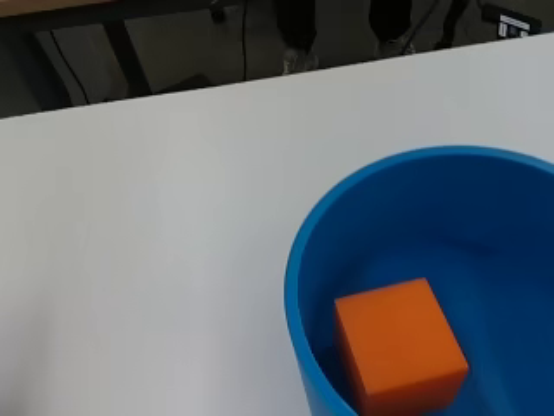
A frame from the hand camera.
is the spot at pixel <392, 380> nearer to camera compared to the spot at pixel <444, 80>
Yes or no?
Yes
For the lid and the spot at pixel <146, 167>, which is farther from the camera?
Can't see any lid
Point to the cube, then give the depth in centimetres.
<400, 344>, 26.4 centimeters
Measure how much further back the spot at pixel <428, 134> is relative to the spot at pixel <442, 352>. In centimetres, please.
17.7 centimeters
